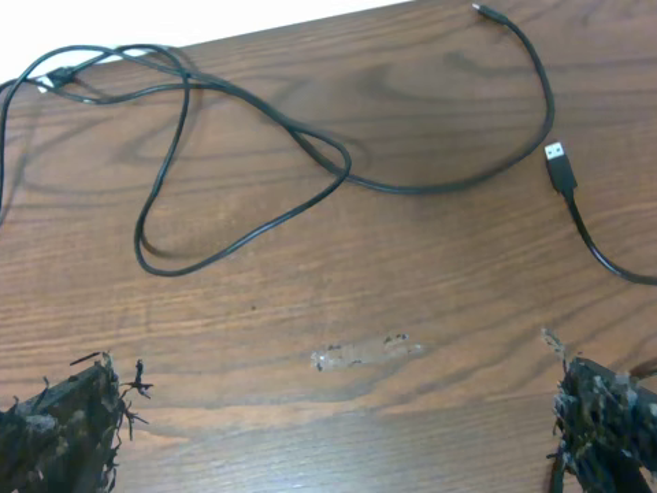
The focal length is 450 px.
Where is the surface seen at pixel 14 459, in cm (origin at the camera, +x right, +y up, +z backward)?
(-4.8, -3.2, -6.7)

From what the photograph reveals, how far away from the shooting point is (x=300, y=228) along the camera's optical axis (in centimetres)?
36.0

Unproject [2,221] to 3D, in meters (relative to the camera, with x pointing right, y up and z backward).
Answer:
(-0.292, 0.023, -0.394)

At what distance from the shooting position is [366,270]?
345mm

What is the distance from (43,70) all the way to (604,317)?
1.747 ft

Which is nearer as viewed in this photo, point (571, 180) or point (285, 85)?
point (571, 180)

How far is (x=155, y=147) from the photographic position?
0.40 metres

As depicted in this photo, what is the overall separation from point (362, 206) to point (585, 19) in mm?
255

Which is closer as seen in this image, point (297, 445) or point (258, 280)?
point (297, 445)

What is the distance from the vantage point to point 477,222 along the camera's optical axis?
0.34m

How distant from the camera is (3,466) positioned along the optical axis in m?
0.07

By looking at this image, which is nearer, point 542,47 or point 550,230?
point 550,230

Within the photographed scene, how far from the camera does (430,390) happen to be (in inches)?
12.44

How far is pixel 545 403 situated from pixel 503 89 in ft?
0.82

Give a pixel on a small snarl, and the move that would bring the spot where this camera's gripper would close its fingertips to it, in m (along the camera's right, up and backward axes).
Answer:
(66, 80), offset (-0.251, 0.194, -0.326)

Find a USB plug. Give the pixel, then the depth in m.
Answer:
[561,165], 0.340 m

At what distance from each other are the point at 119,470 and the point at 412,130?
348mm

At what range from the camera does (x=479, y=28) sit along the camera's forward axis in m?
0.39

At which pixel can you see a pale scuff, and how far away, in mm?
(360, 355), 328 mm

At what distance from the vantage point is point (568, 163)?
340 mm
